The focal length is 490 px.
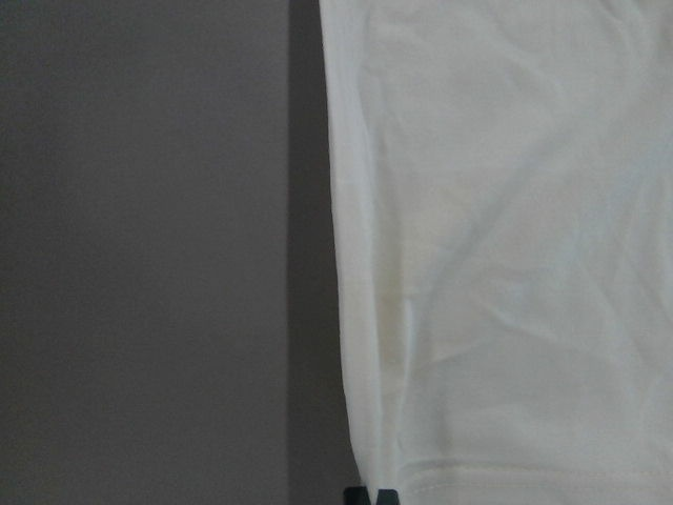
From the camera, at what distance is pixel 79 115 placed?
171 millimetres

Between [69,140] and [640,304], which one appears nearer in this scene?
[69,140]

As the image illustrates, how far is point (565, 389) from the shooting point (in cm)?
20.6

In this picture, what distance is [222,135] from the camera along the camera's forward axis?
0.579 ft

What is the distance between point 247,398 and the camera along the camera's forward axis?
0.600ft

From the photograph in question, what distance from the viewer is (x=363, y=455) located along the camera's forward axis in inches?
6.40

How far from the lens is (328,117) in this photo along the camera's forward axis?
18.2 cm

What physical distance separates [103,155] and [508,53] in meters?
0.16

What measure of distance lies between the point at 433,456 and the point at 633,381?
95 mm

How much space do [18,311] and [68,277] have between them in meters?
0.02

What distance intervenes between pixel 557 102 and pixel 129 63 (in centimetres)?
16.7

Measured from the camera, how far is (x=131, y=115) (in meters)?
0.17

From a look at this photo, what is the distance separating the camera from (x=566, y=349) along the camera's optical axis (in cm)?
20.5

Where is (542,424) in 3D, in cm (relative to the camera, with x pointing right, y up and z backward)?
(8.5, -7.0, -20.3)

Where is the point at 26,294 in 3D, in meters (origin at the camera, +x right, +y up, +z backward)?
(-0.109, -0.014, -0.172)

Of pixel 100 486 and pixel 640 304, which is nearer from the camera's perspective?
pixel 100 486

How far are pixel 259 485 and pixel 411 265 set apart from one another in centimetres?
10.2

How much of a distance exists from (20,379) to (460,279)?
0.17 meters

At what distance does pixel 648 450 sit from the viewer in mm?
211

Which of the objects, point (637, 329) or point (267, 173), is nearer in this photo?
point (267, 173)

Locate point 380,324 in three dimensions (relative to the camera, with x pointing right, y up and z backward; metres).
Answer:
(0.016, -0.026, -0.187)
